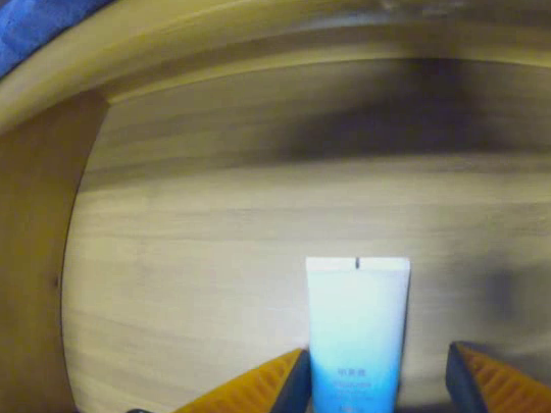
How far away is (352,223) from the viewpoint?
0.525 ft

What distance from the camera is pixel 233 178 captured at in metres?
0.190

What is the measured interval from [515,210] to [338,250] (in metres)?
0.093

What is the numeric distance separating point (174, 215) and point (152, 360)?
99 mm

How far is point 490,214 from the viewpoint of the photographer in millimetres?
139

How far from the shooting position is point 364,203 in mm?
161

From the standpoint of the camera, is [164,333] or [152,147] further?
[152,147]

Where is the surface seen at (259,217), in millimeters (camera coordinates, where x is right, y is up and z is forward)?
(-9, -7, 177)

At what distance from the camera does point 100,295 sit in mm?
198

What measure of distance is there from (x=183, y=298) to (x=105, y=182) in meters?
0.122

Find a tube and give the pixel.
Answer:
(355, 357)

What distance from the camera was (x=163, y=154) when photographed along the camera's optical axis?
8.51 inches

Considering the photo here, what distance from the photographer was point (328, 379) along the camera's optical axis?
0.408 feet

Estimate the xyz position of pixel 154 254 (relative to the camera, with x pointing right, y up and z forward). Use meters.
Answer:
(-0.075, -0.031, 0.191)

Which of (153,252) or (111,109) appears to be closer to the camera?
(153,252)

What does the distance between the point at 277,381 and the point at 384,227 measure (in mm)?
95

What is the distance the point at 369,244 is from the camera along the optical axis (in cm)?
15.4
